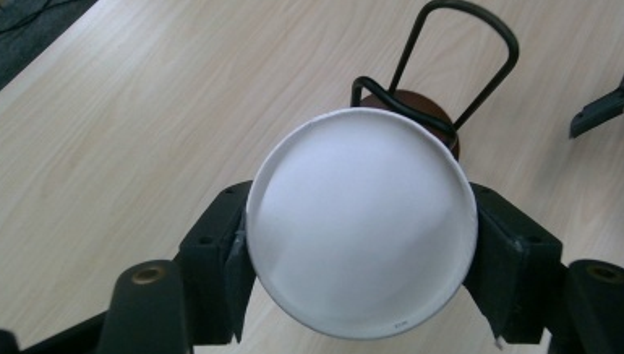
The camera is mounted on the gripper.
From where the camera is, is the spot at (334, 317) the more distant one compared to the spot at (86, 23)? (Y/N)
N
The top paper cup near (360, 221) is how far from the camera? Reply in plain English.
8.3 centimeters.
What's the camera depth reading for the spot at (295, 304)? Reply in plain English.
About 8.2 centimeters.
